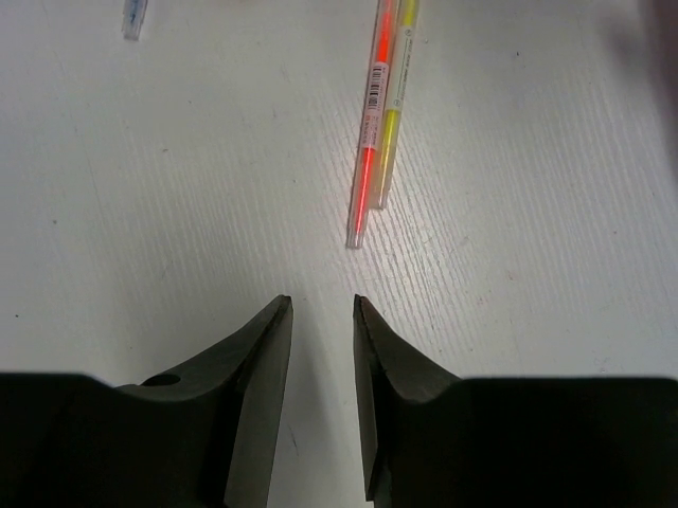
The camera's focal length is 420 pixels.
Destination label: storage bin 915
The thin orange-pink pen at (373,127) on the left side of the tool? no
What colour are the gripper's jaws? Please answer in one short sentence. The gripper's jaws are black.
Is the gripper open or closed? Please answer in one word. Open
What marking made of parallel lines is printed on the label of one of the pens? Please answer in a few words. A black barcode
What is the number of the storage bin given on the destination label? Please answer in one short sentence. The storage bin number is 915.
